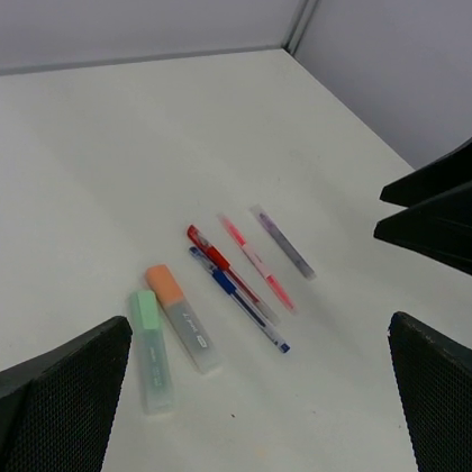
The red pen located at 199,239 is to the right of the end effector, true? no
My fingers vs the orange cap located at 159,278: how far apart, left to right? left 9.8 cm
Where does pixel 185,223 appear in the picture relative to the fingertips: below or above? above
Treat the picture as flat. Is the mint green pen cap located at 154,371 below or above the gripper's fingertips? below
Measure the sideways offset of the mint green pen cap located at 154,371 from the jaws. left 9.3 cm
